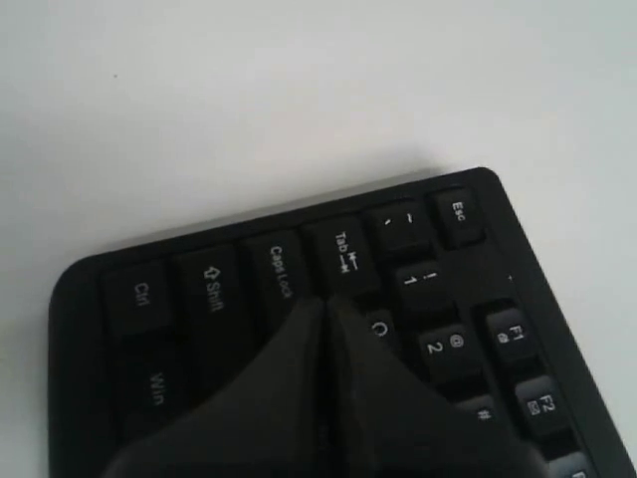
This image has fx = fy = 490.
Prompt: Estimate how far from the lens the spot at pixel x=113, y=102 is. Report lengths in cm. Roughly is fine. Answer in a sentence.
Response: The camera is separated from the spot at pixel x=113, y=102 by 17 centimeters.

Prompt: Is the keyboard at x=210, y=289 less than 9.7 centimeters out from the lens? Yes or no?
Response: No

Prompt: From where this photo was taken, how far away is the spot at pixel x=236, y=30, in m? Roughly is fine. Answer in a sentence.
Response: The spot at pixel x=236, y=30 appears at a camera distance of 0.19 meters.

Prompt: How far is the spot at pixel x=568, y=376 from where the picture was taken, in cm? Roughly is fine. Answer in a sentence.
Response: The z-distance from the camera to the spot at pixel x=568, y=376 is 13 centimeters.

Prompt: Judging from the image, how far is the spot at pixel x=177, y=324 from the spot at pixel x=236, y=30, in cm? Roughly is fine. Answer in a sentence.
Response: The estimated distance from the spot at pixel x=236, y=30 to the spot at pixel x=177, y=324 is 12 centimeters.

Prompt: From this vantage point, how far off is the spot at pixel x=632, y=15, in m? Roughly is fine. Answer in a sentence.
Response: The depth of the spot at pixel x=632, y=15 is 0.21 meters.

